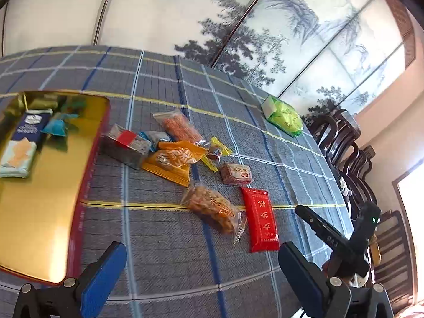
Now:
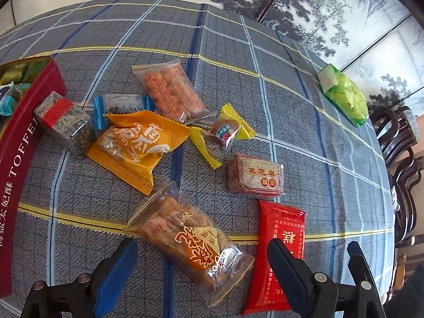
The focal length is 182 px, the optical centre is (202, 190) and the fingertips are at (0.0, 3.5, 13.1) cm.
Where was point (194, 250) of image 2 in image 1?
[220, 207]
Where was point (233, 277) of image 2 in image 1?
[240, 226]
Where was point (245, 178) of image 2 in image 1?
[233, 173]
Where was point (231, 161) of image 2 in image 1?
[222, 167]
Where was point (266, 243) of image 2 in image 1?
[251, 207]
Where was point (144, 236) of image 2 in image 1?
[190, 209]
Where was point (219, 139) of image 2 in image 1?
[216, 155]
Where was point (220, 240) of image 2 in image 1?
[229, 204]
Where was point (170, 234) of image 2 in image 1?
[206, 201]
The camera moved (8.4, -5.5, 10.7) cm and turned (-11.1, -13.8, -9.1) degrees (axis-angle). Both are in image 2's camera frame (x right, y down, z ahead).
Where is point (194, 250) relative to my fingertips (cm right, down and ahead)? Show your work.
Match in image 1: (220, 207)
Lens distortion: small
Corrected for the turn = (220, 207) rotated by (11.1, 13.8, 9.1) degrees = (266, 178)
Shift in x = 266 − 194 = 72 px
Pixels from centre = 266 − 202 = 64 px
Depth = (focal length × move right − pixels from centre × move ahead) / shift = (182 × 8.4 − 64 × 10.7) / 72 = (1528.8 − 684.8) / 72 = 844 / 72 = 11.7 cm
Right of the camera ≈ -0.6 cm
Down from the camera ≈ 4.0 cm
Offset = (right, down, depth) − fingertips = (-0.6, 4.0, 11.7) − (0.0, 3.5, 13.1) = (-0.6, 0.5, -1.4) cm
Between the fingers? yes
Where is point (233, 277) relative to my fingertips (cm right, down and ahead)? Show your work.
Match in image 1: (240, 226)
Lens distortion: large, but it has little effect on this depth
Corrected for the turn = (240, 226) rotated by (11.1, 13.8, 9.1) degrees = (284, 201)
Shift in y = 201 − 277 = -76 px
Pixels from centre = 201 − 190 = 11 px
Depth = (focal length × move down − pixels from centre × move ahead) / shift = (182 × (-5.5) − 11 × 10.7) / (-76) = (-1001 − 117.7) / (-76) = -1118.7 / (-76) = 14.7 cm
Right of the camera ≈ 2.7 cm
Down from the camera ≈ 7.7 cm
Offset = (right, down, depth) − fingertips = (2.7, 7.7, 14.7) − (0.0, 3.5, 13.1) = (2.7, 4.2, 1.6) cm
Between the fingers? no
